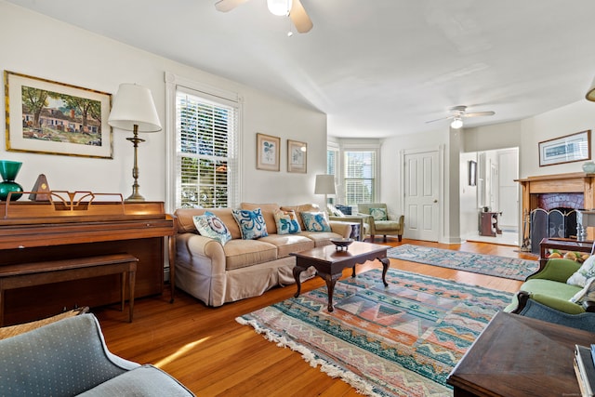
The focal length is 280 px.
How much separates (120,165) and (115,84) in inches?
32.3

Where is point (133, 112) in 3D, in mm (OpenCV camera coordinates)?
(-1440, -759, 2416)

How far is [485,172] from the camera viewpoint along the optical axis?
7809mm

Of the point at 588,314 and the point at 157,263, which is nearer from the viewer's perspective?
the point at 588,314

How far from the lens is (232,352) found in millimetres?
1802

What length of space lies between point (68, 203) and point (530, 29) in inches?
168

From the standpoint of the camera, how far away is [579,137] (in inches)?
171

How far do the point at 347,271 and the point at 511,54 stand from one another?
10.3 ft

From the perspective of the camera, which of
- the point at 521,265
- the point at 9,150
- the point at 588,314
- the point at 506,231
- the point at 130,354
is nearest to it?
the point at 588,314

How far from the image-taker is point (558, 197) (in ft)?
15.4

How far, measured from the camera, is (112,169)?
2.80m

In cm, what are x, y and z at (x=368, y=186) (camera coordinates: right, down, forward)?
(188, -32, 729)

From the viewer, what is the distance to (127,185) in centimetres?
291

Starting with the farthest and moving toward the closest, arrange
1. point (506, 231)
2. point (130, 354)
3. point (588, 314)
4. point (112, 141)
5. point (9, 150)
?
1. point (506, 231)
2. point (112, 141)
3. point (9, 150)
4. point (130, 354)
5. point (588, 314)

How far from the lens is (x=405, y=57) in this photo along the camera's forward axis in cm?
305

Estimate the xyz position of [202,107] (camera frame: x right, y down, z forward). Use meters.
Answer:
(-1.22, -1.17, 3.52)

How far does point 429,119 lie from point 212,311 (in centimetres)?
525

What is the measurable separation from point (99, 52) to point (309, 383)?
339 centimetres

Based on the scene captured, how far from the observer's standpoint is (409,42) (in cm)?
274

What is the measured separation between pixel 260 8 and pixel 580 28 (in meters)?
2.87

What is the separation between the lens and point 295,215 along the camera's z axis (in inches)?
156

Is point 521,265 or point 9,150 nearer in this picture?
point 9,150

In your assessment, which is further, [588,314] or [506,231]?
[506,231]
